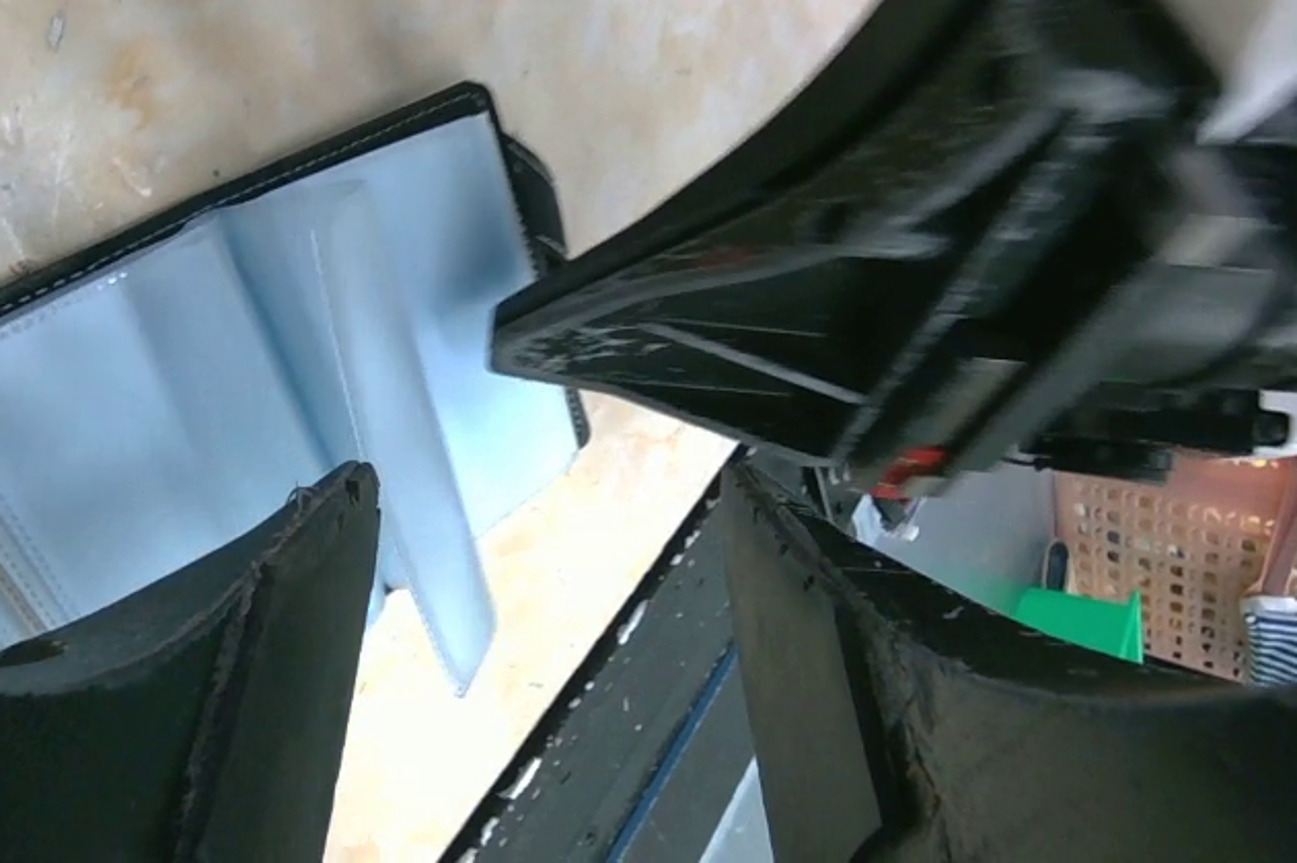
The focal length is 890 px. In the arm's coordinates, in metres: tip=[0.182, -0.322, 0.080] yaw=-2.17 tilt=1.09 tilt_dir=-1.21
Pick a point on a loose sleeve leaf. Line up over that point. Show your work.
Loose sleeve leaf: pixel (432, 535)
Where the gripper would land: (410, 462)
Gap right in the image ~ 0.005 m
Gap up in the image ~ -0.015 m
Image right, in the arm's axes = (cos(yaw), sin(yaw)) = (cos(-2.17), sin(-2.17)) = (-0.564, -0.826)
Image up, in the arm's axes = (-sin(yaw), cos(yaw)) = (0.826, -0.564)
Move = gap right * image right + gap up * image up = 0.005 * (-0.564, -0.826) + (-0.015) * (0.826, -0.564) = (-0.015, 0.004) m
New position = tip + move = (0.182, -0.322) + (-0.015, 0.004) = (0.167, -0.318) m
Length of the move = sqrt((-0.015)**2 + 0.004**2) = 0.016 m
Already lined up (within 0.02 m)? 0.016 < 0.02, so yes
